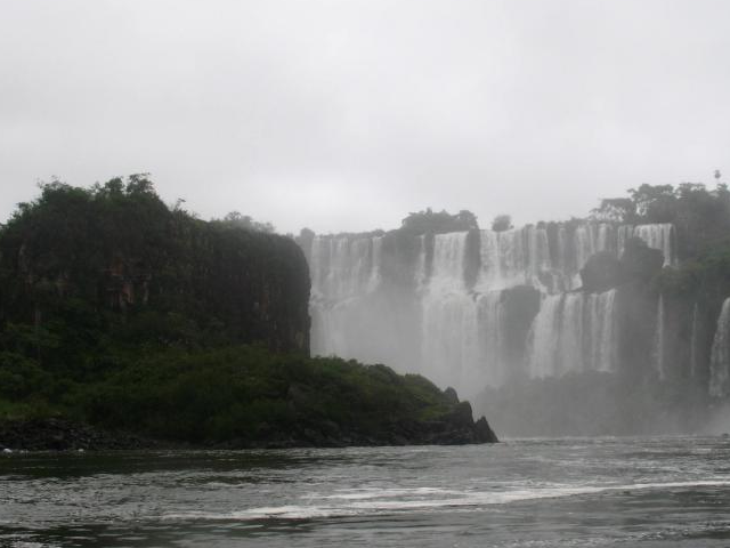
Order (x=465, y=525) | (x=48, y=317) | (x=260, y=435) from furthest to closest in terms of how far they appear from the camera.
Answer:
(x=48, y=317) → (x=260, y=435) → (x=465, y=525)

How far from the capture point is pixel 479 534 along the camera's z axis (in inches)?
473

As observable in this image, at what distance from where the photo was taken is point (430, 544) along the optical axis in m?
11.2

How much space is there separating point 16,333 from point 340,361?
23933mm

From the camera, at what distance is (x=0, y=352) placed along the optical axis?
71.5 metres

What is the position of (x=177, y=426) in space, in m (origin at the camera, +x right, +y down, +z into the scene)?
(-11.93, 9.77, 63.49)

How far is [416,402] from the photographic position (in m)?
70.4

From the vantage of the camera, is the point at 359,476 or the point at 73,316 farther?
the point at 73,316

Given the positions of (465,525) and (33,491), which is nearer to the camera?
(465,525)

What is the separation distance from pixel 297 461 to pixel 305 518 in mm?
23453

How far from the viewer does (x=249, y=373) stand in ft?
225

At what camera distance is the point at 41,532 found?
13200mm

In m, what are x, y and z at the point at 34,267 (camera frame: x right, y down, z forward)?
(-26.82, -0.44, 82.62)

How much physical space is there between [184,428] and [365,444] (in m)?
11.6

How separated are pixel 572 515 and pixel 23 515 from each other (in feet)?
28.4

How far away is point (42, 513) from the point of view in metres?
16.3

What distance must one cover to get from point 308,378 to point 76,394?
15.4m

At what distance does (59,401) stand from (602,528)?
5952cm

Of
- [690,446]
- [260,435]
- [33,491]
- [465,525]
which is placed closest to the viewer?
[465,525]

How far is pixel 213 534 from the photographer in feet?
41.4

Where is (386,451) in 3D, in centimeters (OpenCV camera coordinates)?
(109, 908, 4981)

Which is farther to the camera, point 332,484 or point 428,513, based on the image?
point 332,484

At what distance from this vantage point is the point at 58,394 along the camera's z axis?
2677 inches
